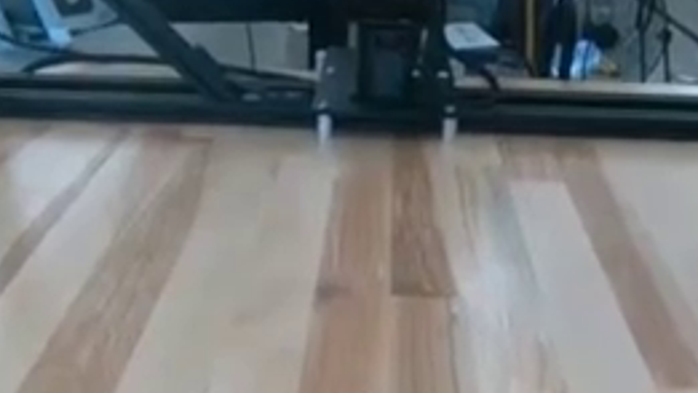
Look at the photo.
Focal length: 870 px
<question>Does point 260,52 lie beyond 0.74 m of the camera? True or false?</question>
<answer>True.</answer>
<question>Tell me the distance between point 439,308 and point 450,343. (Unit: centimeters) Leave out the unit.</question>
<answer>3.5</answer>
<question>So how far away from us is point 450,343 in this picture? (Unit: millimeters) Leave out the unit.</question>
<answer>448</answer>
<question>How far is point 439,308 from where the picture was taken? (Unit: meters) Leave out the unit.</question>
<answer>0.480</answer>
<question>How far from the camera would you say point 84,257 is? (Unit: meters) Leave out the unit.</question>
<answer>0.528</answer>
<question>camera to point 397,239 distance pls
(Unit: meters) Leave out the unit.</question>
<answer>0.562</answer>
